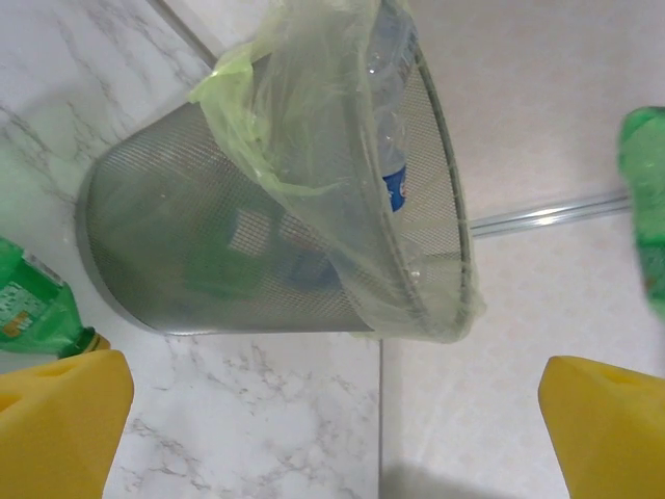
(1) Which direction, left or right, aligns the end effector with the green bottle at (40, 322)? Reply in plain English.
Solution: Measured against the claw, the green bottle at (40, 322) lies left.
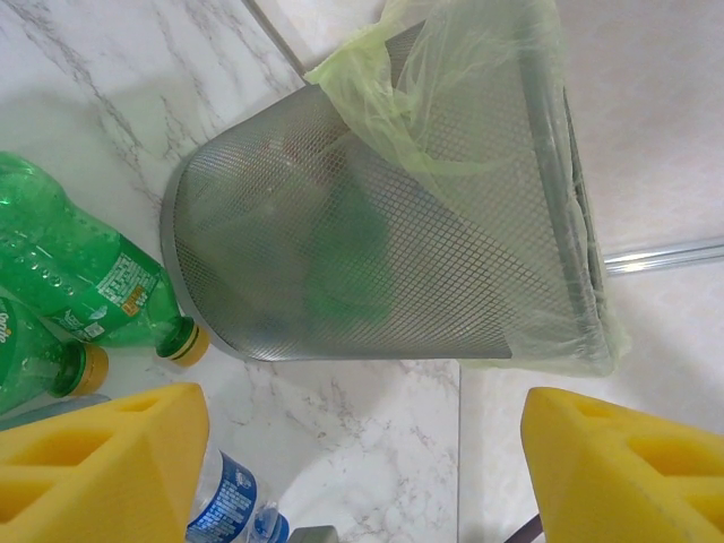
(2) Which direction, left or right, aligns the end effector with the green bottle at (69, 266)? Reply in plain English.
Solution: Measured against the claw, the green bottle at (69, 266) lies left.
